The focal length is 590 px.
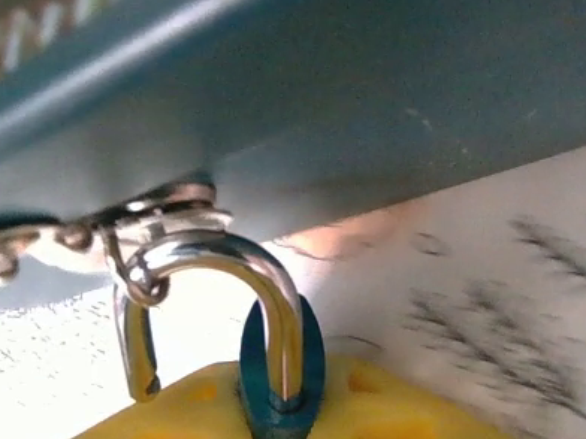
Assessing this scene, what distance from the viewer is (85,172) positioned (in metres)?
0.052

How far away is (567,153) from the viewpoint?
82mm

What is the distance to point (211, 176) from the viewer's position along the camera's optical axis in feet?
0.206

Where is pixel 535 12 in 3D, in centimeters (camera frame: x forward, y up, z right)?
(4.4, 1.6, 1.8)

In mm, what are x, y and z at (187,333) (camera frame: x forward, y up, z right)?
(114, -22, -20)

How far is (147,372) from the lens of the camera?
2.96 inches

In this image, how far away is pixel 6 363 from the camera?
0.141 m

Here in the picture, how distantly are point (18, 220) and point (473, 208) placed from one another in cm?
6.2

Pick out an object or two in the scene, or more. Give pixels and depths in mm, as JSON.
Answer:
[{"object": "painted box", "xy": [459, 36], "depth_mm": 45}, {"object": "small padlock", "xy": [272, 387], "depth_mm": 77}]

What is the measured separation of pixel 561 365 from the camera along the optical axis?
82mm

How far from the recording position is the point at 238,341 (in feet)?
0.355

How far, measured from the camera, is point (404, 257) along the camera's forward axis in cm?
9.3

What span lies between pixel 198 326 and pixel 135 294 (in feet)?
0.157

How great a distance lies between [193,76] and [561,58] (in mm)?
33

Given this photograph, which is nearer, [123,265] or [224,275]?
[123,265]

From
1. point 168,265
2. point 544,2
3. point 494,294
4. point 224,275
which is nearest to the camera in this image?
point 544,2

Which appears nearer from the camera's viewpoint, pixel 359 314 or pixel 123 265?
pixel 123 265

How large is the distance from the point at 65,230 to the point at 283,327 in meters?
0.028
